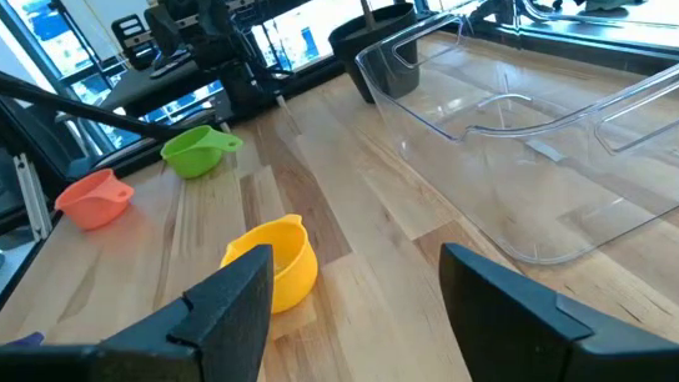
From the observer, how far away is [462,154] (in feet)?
0.842

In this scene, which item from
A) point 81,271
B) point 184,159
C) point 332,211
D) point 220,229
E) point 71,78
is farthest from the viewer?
point 71,78

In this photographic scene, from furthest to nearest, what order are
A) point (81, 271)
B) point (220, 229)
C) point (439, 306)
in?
point (81, 271), point (220, 229), point (439, 306)

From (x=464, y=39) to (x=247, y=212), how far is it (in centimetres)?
44.6

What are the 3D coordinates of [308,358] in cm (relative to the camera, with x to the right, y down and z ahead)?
(-2.0, 10.9, 26.1)

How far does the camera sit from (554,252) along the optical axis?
0.862 feet

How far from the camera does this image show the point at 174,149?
0.592 meters

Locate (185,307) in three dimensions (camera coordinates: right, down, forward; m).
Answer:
(-0.026, 0.020, 0.068)

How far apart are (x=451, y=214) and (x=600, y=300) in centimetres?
12.2

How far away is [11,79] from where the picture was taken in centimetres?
59.9

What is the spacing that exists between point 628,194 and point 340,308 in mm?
212

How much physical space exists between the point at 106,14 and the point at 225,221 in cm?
316.0

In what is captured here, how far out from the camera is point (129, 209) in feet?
1.880

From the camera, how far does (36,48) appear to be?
2.906 metres

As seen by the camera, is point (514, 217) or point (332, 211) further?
point (332, 211)

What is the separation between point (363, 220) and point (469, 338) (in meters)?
0.271

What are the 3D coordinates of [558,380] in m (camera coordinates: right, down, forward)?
(0.034, 0.029, 0.063)

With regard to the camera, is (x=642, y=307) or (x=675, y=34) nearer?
(x=642, y=307)

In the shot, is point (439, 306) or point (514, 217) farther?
point (514, 217)

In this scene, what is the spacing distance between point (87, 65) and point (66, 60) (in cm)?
15.2

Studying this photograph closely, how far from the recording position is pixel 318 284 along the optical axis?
313 mm

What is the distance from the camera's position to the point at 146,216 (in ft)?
1.738

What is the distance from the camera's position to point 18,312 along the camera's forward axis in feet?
1.446
